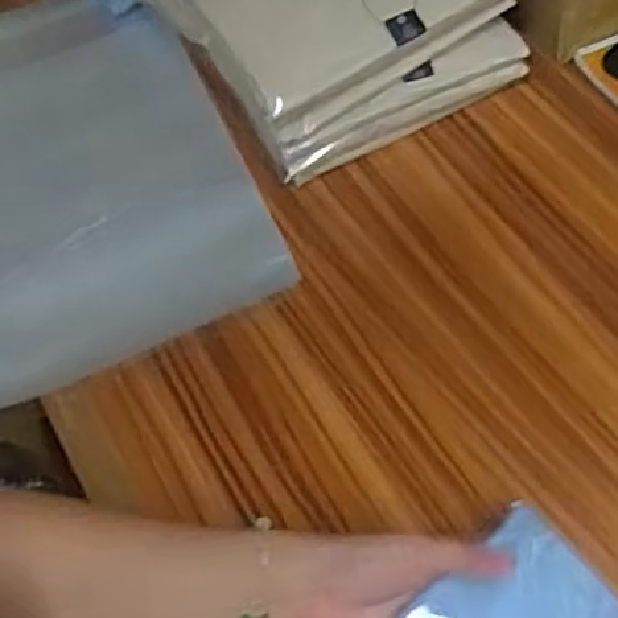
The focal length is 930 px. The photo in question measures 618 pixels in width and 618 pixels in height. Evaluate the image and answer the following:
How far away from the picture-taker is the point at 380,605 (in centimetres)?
50.5

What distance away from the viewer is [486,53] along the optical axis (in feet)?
2.28

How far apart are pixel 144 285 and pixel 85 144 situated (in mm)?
168

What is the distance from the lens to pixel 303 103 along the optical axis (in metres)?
0.64

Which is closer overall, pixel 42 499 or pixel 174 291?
pixel 42 499

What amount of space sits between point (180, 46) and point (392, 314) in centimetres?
32.2

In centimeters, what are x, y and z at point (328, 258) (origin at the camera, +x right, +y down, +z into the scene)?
(1.5, -3.9, 67.8)

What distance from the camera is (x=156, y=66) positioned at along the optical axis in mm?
805

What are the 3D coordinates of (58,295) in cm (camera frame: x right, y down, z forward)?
(-17.8, -1.2, 68.4)

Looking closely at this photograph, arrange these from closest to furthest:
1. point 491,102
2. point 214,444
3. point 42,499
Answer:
point 42,499 → point 214,444 → point 491,102

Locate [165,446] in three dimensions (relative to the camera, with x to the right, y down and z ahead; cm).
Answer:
(-9.2, 8.8, 62.5)

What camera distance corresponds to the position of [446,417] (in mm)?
610

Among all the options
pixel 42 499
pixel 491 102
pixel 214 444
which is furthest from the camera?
pixel 491 102

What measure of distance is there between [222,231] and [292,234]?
51mm

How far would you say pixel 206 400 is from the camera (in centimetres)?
63.5

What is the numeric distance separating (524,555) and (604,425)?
11.4cm

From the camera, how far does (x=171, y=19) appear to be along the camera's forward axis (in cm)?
75.5

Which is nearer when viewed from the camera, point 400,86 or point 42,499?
point 42,499

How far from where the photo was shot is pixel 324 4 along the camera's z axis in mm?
648

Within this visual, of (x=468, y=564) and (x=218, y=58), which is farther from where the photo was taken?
(x=218, y=58)

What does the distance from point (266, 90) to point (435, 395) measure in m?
0.24

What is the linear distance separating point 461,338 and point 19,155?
1.327 feet

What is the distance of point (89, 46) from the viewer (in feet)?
2.75
